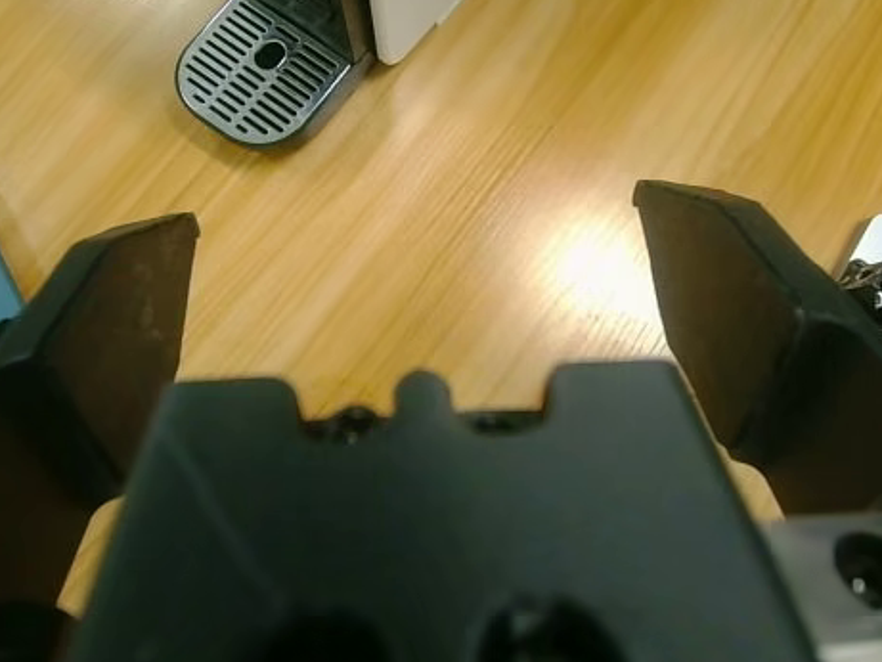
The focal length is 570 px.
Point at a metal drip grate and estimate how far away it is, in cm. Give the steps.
Pixel: (257, 79)
Edge pixels: (196, 39), (314, 117)
Apparent size = √((314 - 196)² + (117 - 39)²) = 141 px
Physical size ≈ 8.3 cm
Depth = focal length × physical size / apparent size = 570 × 8.3 / 141 = 33.6 cm
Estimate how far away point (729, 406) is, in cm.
8.9
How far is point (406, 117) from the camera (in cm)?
33.8
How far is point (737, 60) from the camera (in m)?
0.345
